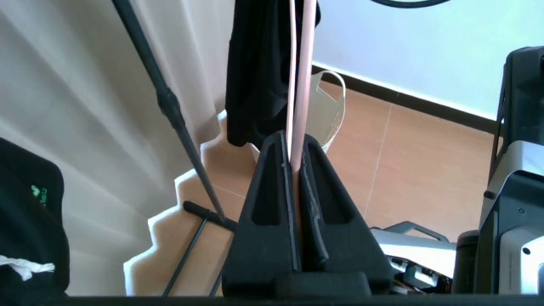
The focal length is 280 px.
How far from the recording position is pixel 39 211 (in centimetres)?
43.9

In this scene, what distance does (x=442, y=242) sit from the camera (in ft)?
3.073

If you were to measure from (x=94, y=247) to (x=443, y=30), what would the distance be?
1.528m

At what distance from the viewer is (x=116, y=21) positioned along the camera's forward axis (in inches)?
25.26

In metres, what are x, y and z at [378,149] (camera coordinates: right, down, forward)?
(0.556, -0.014, 1.421)

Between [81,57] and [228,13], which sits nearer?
[81,57]

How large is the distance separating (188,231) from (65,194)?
61.4 cm

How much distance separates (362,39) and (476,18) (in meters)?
0.441

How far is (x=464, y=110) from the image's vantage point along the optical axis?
1.412 m

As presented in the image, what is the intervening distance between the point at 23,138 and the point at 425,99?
63.32 inches

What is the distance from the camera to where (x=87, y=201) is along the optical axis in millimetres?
759

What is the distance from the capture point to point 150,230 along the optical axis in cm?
120.2

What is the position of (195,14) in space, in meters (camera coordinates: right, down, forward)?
(-0.240, -0.440, 0.889)

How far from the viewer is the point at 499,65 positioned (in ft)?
3.824

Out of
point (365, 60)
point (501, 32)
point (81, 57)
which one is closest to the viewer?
point (81, 57)

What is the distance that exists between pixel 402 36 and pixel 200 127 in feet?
3.270

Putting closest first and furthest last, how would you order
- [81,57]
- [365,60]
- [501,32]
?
[81,57] → [501,32] → [365,60]

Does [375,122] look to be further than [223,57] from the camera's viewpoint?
Yes

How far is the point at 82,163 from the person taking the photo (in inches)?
28.84

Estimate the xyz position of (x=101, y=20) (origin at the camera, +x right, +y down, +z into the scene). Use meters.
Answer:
(-0.377, -0.293, 0.618)

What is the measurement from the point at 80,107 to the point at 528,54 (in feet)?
2.819

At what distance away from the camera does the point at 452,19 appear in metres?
1.093

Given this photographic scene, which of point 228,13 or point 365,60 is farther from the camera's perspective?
point 365,60
